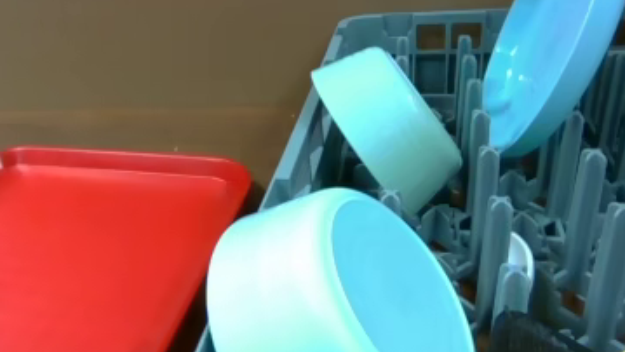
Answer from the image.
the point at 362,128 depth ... 13.3 inches.
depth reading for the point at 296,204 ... 9.2 inches.
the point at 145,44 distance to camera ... 24.5 inches.
